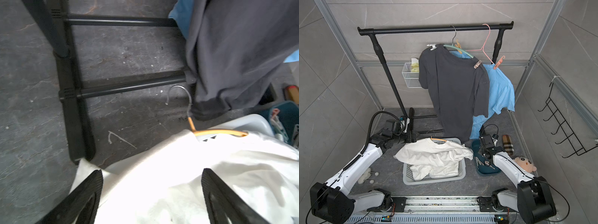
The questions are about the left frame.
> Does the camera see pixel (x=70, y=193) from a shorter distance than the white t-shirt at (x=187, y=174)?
Yes.
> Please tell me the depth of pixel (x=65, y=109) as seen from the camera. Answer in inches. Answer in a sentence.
From where the picture was taken, pixel (x=65, y=109) is about 8.6in away.
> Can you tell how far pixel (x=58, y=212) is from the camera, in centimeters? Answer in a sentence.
The distance from the camera to pixel (x=58, y=212) is 6.7cm.
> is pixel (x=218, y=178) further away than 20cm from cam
No.
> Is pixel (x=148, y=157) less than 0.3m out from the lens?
Yes.
